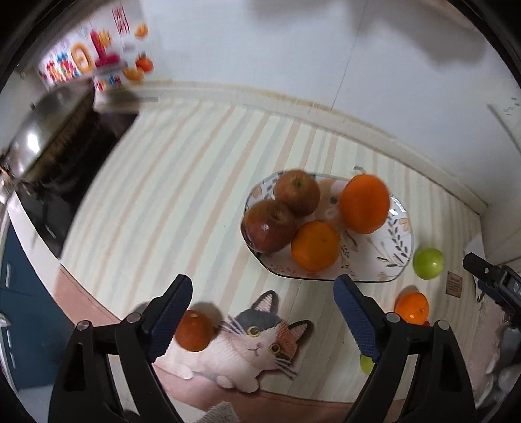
(1) From the camera's spot, on which side of the dark orange tangerine at pixel x=195, y=330 should I tell someone to look for the smaller orange at pixel x=315, y=243, right or left?
Solution: Right
(2) To bring the big orange at pixel x=365, y=203 horizontally closer to the dark orange tangerine at pixel x=195, y=330, is moving it leftward in the image the wrong way?
Solution: No
